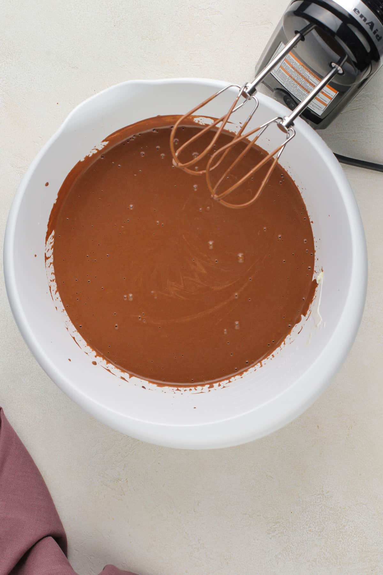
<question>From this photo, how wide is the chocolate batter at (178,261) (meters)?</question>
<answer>Something like 0.197 meters.</answer>
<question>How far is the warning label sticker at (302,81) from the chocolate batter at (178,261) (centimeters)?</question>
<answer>They're about 16.2 centimeters apart.</answer>
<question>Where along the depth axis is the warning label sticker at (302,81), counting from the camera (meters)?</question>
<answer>Roughly 0.390 meters.</answer>
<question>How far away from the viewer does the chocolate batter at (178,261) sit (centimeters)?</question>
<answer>I'd estimate 45.9 centimeters.</answer>
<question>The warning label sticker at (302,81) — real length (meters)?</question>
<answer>I'd put the warning label sticker at (302,81) at 0.050 meters.</answer>
